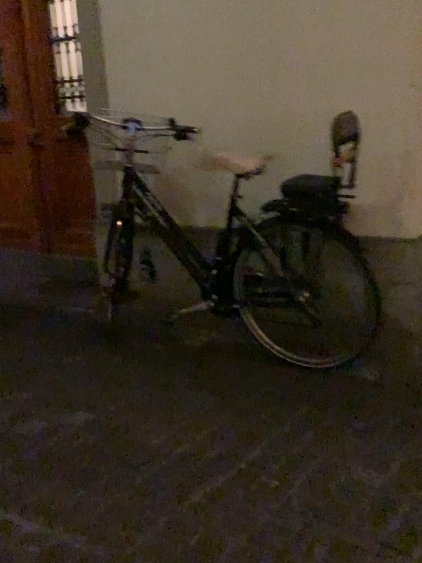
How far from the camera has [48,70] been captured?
414 centimetres

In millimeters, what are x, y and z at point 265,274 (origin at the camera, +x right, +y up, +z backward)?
(259, 31, -3095)

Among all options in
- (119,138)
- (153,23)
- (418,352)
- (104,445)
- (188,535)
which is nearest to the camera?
(188,535)

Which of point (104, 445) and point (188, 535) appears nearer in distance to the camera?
point (188, 535)

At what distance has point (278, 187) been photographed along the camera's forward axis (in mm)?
2787

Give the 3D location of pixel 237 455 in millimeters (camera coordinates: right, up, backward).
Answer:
(91, -589, -2230)

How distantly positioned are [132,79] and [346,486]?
228cm

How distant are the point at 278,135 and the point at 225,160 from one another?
37 cm

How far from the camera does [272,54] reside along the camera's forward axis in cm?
285

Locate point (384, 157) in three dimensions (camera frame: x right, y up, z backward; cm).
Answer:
(70, 51, -265)

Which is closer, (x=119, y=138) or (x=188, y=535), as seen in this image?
(x=188, y=535)

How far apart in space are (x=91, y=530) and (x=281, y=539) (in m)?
0.54

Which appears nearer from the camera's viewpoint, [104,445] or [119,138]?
[104,445]

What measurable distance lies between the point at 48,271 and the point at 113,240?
1040 millimetres

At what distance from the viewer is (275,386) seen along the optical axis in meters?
2.75

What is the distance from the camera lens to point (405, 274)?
9.37 ft

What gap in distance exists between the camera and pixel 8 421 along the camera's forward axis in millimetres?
2563

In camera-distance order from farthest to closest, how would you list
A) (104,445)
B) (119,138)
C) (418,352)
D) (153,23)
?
(119,138)
(153,23)
(418,352)
(104,445)

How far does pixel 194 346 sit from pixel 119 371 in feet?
1.35

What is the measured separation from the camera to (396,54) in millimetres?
2529

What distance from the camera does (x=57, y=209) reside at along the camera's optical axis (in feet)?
14.3

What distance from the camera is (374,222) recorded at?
2.73 m

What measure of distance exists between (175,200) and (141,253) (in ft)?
1.37
